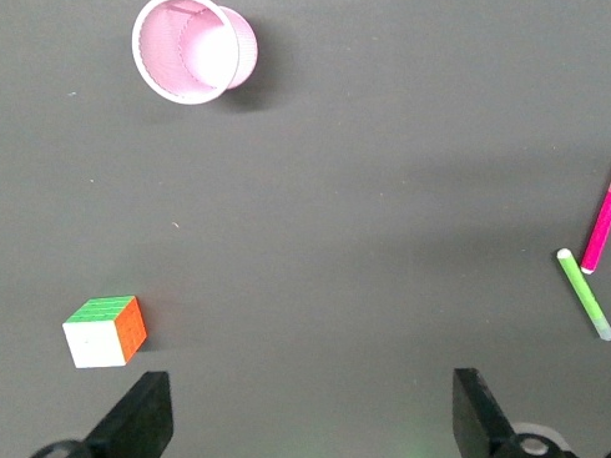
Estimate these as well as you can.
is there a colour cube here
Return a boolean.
True
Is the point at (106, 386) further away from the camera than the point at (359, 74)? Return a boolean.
True
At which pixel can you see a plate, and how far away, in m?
Plate not found.
